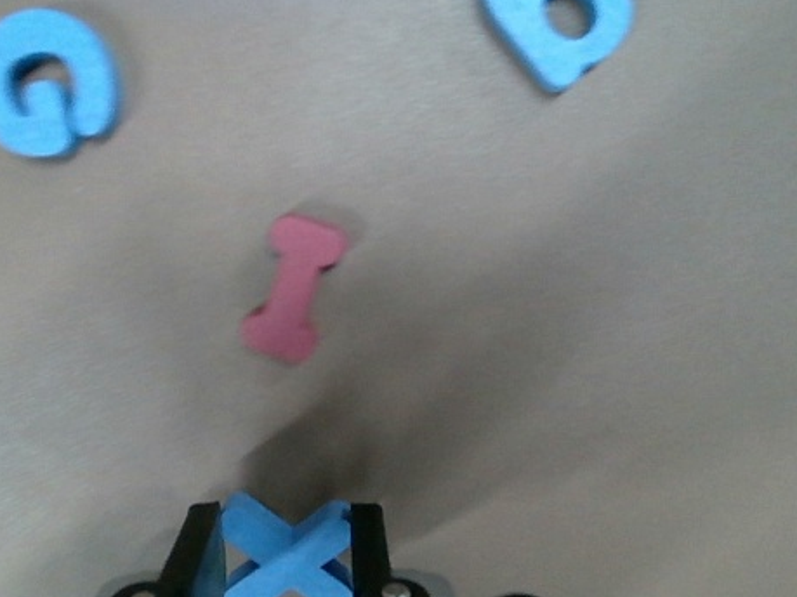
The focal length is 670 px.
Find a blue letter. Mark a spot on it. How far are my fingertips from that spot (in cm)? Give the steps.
Where the fingertips would meet: at (285, 539), depth ≈ 16.4 cm
Blue letter: at (39, 122), depth ≈ 14.9 cm
Ahead = object depth - fingertip depth = 14.9 - 16.4 = -1.5 cm
Right of the fingertips ≈ -5.4 cm
Down from the fingertips ≈ -9.8 cm
Distance = √(ahead² + right² + down²) = √((-1.5)² + (-5.4)² + (-9.8)²) = 11.3 cm
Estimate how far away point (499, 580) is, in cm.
16.7
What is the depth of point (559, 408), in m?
0.158
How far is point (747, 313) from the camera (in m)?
0.151
